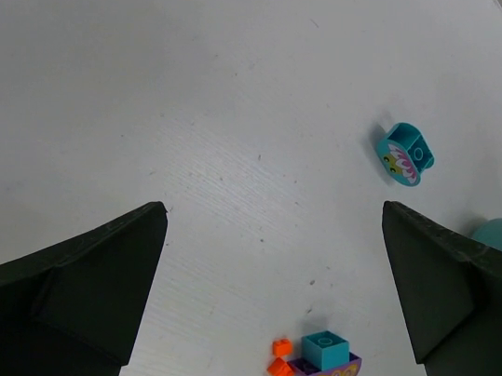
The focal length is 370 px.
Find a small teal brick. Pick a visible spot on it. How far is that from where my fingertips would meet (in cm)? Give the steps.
Where the fingertips would meet: at (271, 209), depth ≈ 14.9 cm
Small teal brick: at (325, 350), depth ≈ 31.7 cm
Forward = object depth − fingertip depth = 31.7 − 14.9 = 16.8 cm
Right of the fingertips ≈ 4.1 cm
Down from the fingertips ≈ 14.1 cm
Distance = √(forward² + right² + down²) = √(16.8² + 4.1² + 14.1²) = 22.3 cm
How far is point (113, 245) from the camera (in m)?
0.107
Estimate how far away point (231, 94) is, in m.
0.309
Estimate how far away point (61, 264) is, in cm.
8.4
